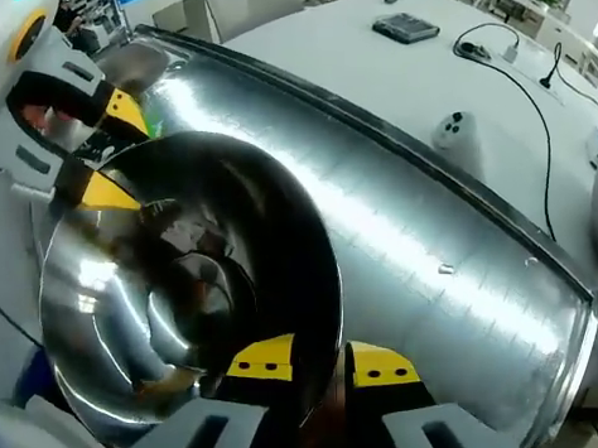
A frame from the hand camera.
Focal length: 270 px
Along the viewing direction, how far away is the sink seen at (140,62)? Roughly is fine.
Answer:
I'd estimate 423 mm.
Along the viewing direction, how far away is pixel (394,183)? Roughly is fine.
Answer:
I'd estimate 238 mm.
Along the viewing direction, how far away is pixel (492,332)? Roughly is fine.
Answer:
I'd estimate 168 mm.
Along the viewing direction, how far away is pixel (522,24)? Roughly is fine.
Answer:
I'd estimate 1900 mm.
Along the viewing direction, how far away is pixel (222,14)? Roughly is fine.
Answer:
I'd estimate 721 mm.
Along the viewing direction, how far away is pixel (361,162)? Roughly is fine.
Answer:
I'd estimate 251 mm.
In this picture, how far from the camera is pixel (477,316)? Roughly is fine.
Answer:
Depth: 176 mm.
